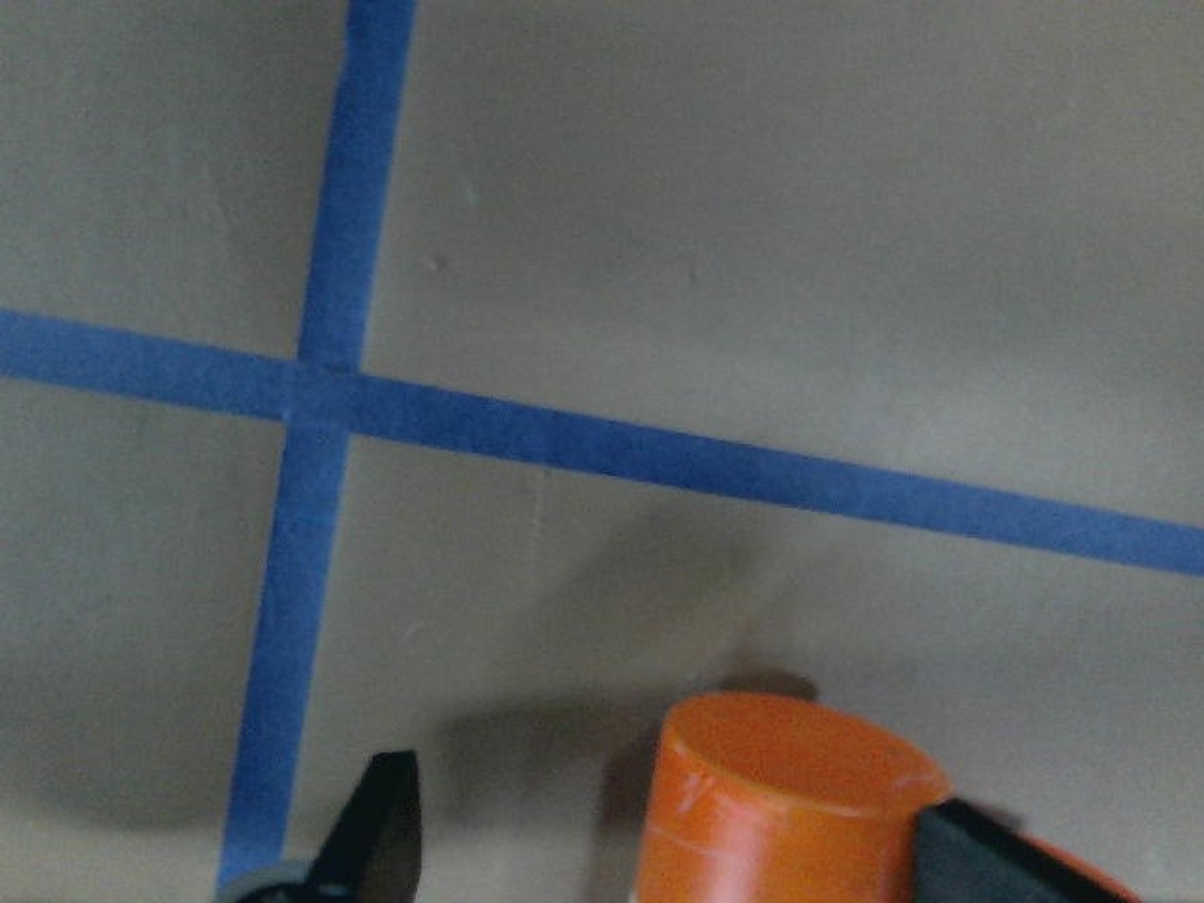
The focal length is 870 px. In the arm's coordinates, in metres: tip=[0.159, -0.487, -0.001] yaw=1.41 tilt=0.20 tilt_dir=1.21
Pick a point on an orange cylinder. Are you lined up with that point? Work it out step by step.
Orange cylinder: at (787, 800)
Going straight down, the gripper lands at: (674, 767)
Offset right in the picture ≈ 0.007 m
Offset up in the picture ≈ 0.013 m, ignoring height (the point only appears below the landing spot because of the viewpoint)
Picture right, in the arm's axes = (cos(yaw), sin(yaw)) = (cos(1.41), sin(1.41)) = (0.160, 0.987)
Picture up, in the arm's axes = (-sin(yaw), cos(yaw)) = (-0.987, 0.160)
Move = offset right · picture right + offset up · picture up = 0.007 · (0.160, 0.987) + 0.013 · (-0.987, 0.160) = (-0.012, 0.009) m
Target = tip + move = (0.159, -0.487) + (-0.012, 0.009) = (0.147, -0.478) m
Length of the move = √((-0.012)² + 0.009²) = 0.015 m
Lined up (within 0.02 m)? 0.015 < 0.02, so yes
